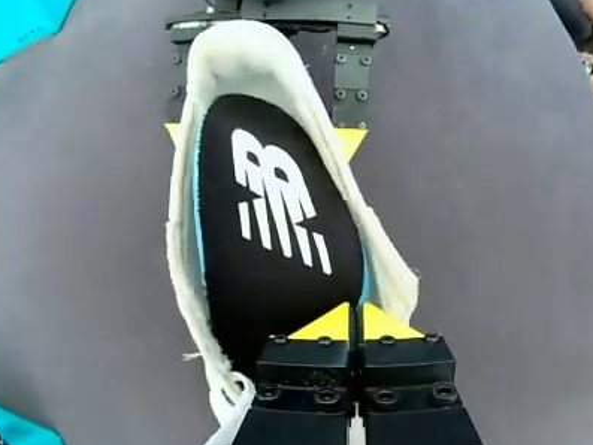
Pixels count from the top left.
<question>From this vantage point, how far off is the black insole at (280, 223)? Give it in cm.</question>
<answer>Around 11.1cm.</answer>
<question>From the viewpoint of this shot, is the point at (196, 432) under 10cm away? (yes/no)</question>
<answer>No.</answer>
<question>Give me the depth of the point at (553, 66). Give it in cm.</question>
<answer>Around 23.4cm.</answer>
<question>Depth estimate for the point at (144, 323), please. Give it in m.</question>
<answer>Around 0.201m.</answer>
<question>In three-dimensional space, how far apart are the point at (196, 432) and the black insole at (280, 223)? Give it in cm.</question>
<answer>Around 18.9cm.</answer>
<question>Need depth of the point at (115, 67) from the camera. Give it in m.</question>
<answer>Around 0.230m.</answer>
